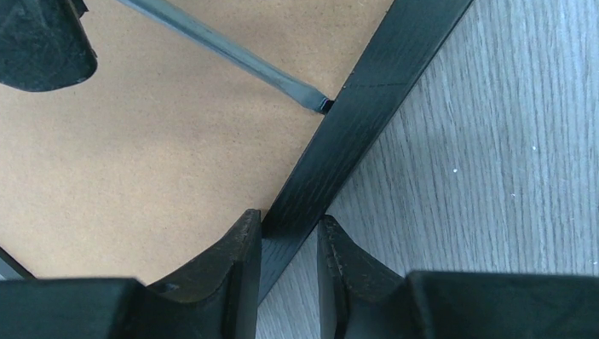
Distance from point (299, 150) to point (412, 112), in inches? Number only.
1.7
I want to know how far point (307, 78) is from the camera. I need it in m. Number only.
0.134
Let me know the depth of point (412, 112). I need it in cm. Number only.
13.5
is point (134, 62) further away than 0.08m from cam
yes
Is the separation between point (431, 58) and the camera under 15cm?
yes
